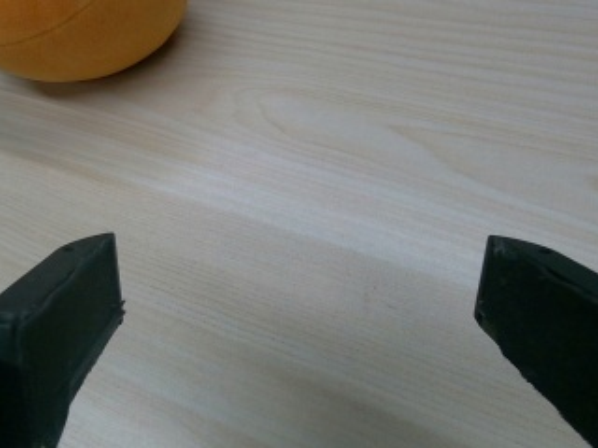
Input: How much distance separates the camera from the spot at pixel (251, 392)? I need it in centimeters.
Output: 14.9 centimeters
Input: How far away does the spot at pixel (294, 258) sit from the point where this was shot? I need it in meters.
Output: 0.173 meters
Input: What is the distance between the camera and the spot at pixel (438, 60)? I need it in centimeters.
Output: 22.4 centimeters
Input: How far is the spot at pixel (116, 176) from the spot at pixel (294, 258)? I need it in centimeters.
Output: 10.0 centimeters
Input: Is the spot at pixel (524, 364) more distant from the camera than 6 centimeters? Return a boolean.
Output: true
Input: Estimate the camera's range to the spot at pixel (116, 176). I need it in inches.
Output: 7.7 inches
